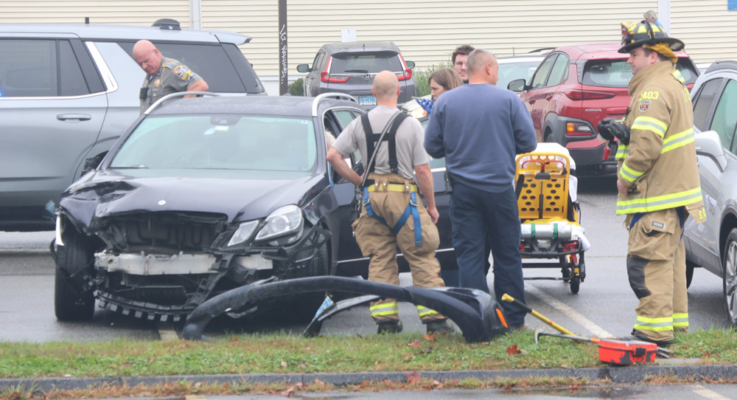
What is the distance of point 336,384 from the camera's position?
1092cm

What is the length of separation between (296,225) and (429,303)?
6.16 feet

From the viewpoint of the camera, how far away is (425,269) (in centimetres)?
1334

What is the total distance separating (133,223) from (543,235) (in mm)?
3541

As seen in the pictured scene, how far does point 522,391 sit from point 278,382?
1.25 metres

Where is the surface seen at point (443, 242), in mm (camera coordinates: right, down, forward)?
(551, 312, 15508)

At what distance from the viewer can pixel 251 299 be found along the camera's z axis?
39.5 feet

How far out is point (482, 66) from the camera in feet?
42.7

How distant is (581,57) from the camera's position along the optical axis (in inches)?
1067

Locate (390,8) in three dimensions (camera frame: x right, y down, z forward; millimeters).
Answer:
(579, -4928, 54219)

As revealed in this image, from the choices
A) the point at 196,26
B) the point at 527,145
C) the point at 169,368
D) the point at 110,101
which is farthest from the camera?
the point at 196,26

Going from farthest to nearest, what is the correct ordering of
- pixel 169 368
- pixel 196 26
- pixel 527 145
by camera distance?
pixel 196 26
pixel 527 145
pixel 169 368

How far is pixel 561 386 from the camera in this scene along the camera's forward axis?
1091 cm

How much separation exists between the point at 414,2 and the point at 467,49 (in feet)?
122

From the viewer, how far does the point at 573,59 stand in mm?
27578

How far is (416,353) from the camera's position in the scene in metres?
11.5

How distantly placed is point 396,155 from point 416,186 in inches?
16.1

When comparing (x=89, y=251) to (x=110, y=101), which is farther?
(x=110, y=101)

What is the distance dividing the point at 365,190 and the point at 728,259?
250cm

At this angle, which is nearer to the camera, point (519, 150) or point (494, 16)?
point (519, 150)

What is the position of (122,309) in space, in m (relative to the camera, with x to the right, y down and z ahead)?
(-1.58, 0.70, 13.48)

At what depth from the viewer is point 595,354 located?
37.8 ft

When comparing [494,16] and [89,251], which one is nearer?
[89,251]
